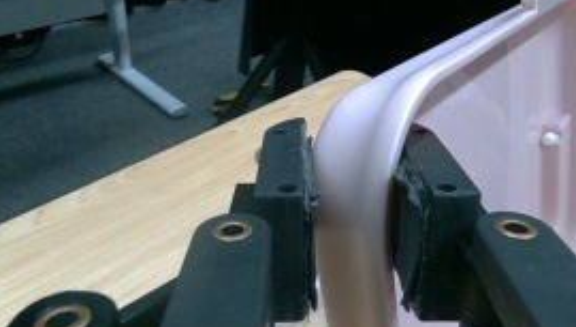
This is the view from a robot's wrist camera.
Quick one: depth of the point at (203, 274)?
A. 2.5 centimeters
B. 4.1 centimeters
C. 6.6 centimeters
C
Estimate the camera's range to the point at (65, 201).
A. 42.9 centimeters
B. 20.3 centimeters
A
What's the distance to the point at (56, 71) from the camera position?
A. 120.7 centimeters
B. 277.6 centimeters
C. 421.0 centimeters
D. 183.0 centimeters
D
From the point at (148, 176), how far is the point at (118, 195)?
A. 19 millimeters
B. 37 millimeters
B
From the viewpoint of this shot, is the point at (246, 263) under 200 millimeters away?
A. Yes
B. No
A
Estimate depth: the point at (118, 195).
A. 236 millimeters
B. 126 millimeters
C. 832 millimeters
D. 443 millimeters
D
